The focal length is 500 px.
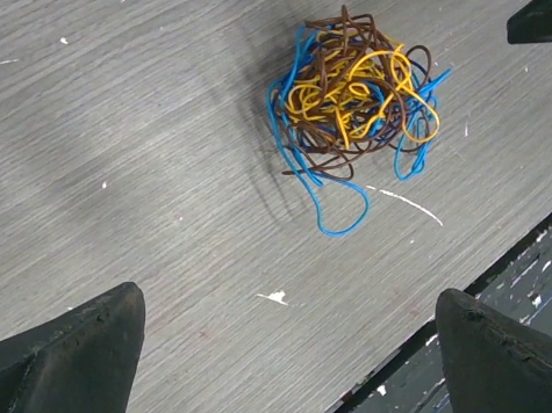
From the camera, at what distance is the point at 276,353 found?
0.331 m

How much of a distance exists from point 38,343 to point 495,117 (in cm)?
37.7

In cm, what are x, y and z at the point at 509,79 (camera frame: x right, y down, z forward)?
(18.3, -10.0, 39.0)

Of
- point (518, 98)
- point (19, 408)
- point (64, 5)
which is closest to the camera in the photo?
point (19, 408)

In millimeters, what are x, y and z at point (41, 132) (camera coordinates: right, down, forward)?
(-116, -36, 255)

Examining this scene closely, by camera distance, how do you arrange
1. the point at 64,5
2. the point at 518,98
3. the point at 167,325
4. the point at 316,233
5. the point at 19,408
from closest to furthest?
the point at 19,408, the point at 64,5, the point at 167,325, the point at 316,233, the point at 518,98

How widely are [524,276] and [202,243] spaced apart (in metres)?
0.297

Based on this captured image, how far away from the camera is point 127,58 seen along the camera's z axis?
10.53 inches

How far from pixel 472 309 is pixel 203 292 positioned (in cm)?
21.0

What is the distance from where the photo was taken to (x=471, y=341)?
0.114 meters

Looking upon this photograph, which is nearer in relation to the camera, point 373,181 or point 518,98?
point 373,181

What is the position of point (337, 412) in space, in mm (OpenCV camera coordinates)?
(46, 152, 361)

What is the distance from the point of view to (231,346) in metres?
0.316

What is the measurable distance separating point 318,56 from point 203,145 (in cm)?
8.1

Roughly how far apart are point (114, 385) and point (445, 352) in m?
0.087

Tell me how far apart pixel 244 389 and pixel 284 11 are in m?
0.238

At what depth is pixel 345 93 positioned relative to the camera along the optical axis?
26.7 cm

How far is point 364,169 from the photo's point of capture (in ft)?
1.122

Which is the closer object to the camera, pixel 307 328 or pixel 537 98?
pixel 307 328

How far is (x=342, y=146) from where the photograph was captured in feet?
0.902

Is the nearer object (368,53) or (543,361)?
(543,361)

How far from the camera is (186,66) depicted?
281mm

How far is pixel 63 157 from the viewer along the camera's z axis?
0.854 feet
